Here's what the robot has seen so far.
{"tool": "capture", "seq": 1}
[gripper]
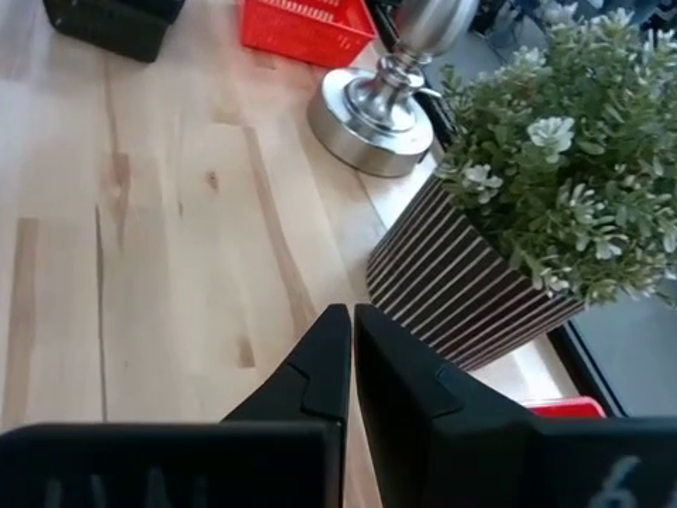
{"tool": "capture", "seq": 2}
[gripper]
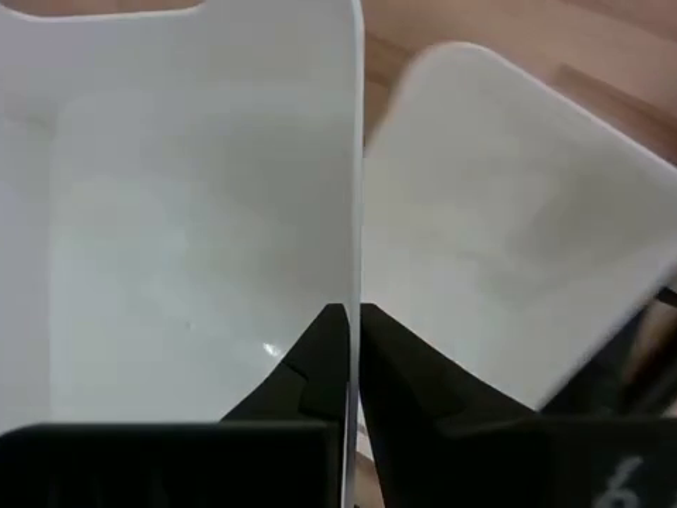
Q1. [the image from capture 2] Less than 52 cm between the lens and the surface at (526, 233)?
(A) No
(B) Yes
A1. B

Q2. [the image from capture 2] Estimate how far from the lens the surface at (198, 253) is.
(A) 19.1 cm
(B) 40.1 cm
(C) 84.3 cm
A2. A

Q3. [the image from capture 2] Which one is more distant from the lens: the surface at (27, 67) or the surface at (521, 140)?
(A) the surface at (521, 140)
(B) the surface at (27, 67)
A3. A

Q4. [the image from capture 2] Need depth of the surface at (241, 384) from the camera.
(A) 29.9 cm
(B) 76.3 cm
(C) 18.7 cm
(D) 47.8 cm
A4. C

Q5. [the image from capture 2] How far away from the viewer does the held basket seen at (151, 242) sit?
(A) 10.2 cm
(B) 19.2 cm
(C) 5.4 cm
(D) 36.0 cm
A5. B

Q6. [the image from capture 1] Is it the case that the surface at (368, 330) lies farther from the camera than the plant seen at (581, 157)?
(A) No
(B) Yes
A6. A

